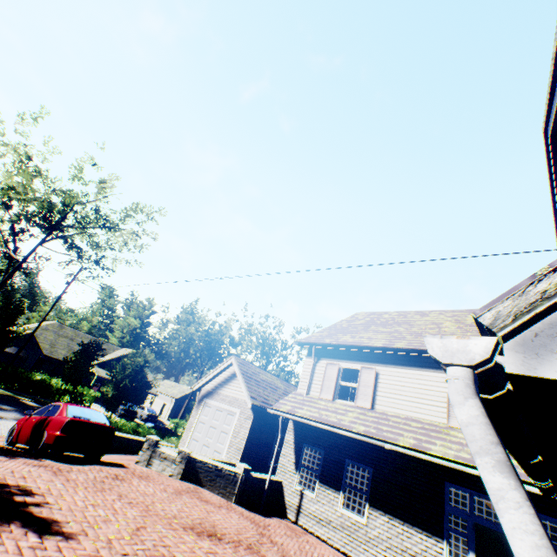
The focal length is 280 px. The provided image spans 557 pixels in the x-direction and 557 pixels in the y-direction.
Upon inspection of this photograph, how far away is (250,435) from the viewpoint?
13984 mm

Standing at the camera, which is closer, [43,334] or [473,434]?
[473,434]

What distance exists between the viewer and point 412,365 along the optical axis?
10.8 metres

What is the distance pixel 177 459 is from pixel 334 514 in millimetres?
5902

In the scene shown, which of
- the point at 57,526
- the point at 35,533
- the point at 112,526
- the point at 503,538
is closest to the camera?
the point at 35,533

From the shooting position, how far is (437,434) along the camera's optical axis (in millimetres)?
8758

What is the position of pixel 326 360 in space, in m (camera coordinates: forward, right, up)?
(13.32, 2.31, -3.93)

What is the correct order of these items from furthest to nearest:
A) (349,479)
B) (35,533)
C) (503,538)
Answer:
1. (503,538)
2. (349,479)
3. (35,533)

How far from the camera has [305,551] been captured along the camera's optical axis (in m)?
8.08

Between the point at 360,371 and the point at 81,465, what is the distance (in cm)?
1016

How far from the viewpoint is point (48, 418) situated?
9250 mm

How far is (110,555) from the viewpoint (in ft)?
15.0

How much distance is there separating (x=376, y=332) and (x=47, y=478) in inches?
509

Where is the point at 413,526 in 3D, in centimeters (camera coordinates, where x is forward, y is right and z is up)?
(835, 406, -743)

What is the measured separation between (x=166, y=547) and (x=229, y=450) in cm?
941

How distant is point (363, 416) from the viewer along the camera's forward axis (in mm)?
10430

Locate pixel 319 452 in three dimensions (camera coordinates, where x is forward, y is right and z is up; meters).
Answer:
(11.48, 1.70, -7.16)

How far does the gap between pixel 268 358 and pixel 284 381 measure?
30.2 metres

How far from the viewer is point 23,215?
33500 mm

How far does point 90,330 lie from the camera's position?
7475 cm

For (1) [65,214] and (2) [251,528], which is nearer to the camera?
(2) [251,528]

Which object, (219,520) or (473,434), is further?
(219,520)

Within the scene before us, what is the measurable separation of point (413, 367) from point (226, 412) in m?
10.3
